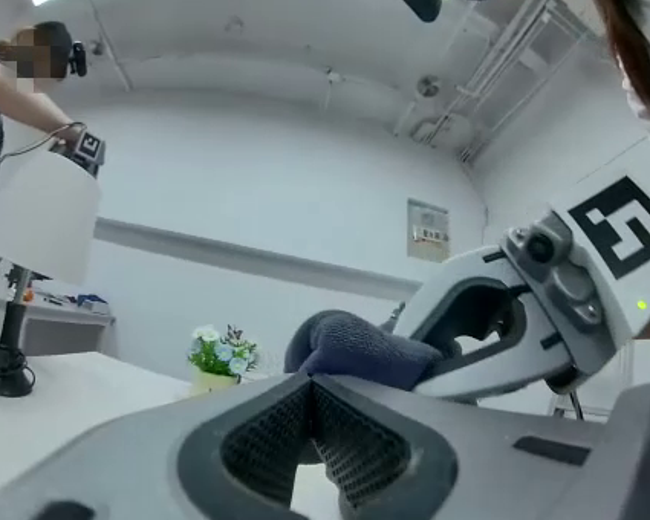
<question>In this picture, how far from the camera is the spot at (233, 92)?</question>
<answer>approximately 203 cm</answer>
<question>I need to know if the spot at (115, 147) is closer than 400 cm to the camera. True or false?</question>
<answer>true</answer>
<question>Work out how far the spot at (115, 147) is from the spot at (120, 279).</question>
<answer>approximately 133 cm</answer>
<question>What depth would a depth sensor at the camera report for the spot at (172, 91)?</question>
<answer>approximately 189 cm</answer>
